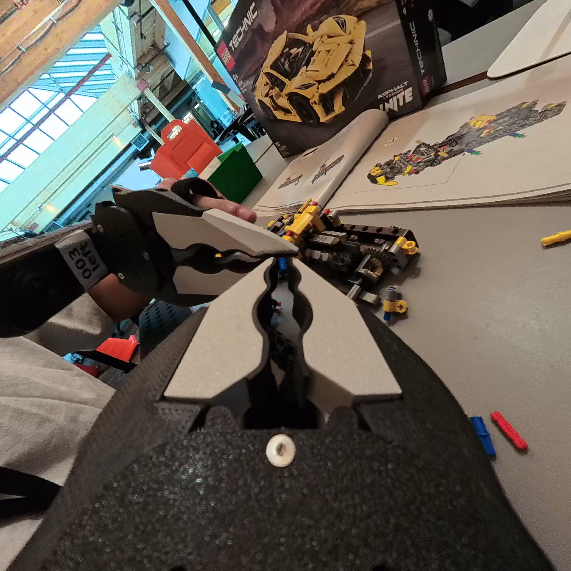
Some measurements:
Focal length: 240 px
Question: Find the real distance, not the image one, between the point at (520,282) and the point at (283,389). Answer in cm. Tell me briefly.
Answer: Straight-line distance, the point at (520,282) to the point at (283,389): 17.8cm.

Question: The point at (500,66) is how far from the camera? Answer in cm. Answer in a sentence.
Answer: Relative to the camera, the point at (500,66) sits at a depth of 28.3cm.

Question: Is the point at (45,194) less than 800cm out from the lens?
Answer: yes

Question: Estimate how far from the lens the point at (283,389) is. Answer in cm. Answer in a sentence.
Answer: Looking through the camera, the point at (283,389) is about 20.2cm away.

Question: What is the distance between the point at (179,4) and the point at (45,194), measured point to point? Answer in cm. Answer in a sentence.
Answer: A string stretched from the point at (179,4) to the point at (45,194) would measure 440.5cm.

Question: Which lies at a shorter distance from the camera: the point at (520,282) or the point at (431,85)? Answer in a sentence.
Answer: Looking at the point at (520,282) and the point at (431,85), what sits nearer the lens is the point at (520,282).

